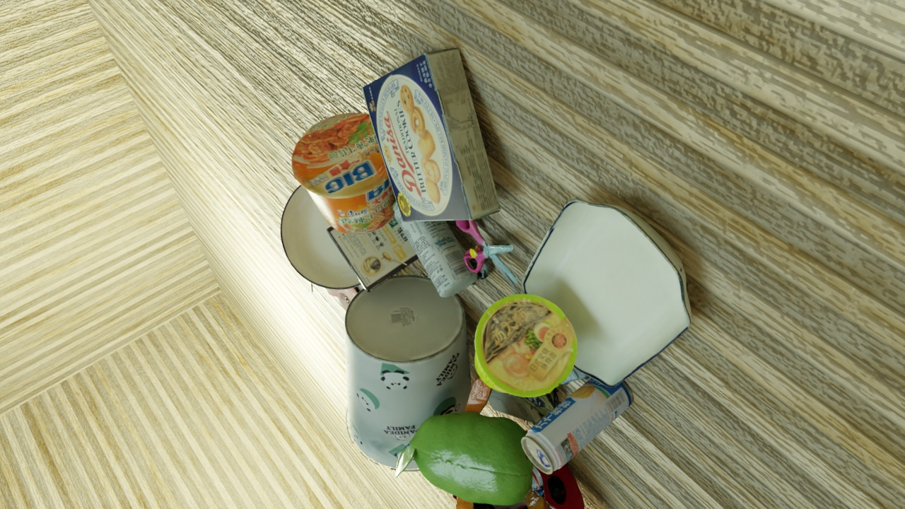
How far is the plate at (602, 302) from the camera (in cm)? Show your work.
Edge pixels: (563, 207), (667, 346)
True span ~ 17.9 cm
Span in pixels = sqrt((667 - 563)**2 + (346 - 207)**2) = 174 px
Focal length ~ 650 px
Distance from the camera = focal length * true span / span in pixels = 650 * 17.9 / 174 = 66.9 cm
